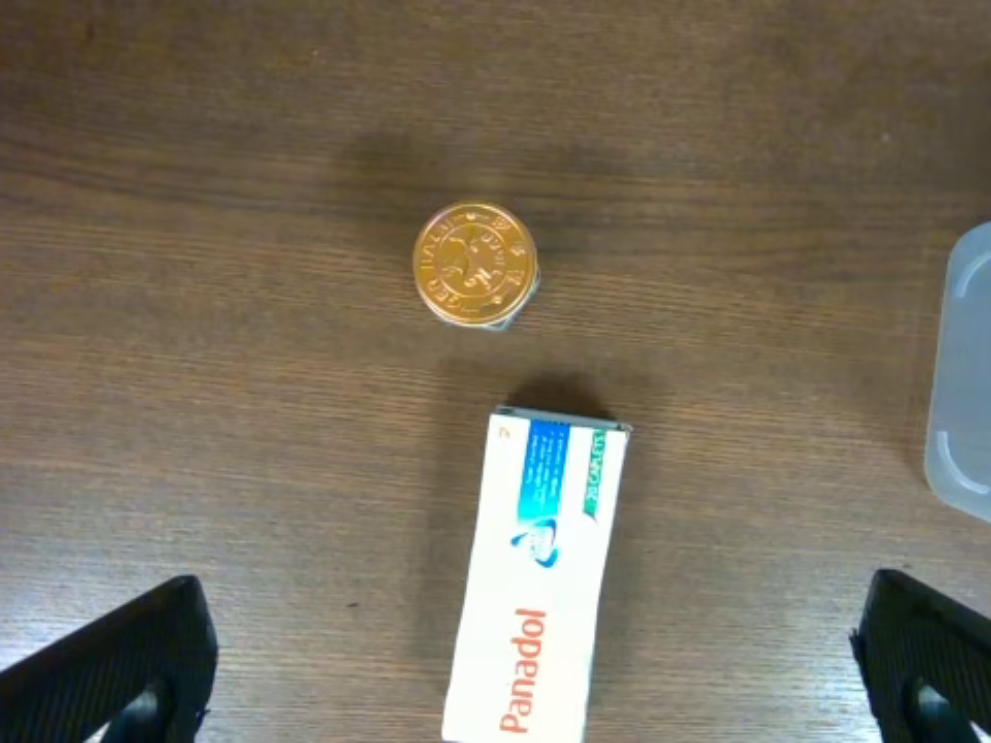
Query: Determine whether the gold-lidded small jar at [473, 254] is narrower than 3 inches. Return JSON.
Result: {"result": true}
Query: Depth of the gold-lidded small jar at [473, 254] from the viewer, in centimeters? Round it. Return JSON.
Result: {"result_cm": 21}
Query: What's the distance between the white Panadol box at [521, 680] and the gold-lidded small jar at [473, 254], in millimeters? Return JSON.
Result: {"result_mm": 146}
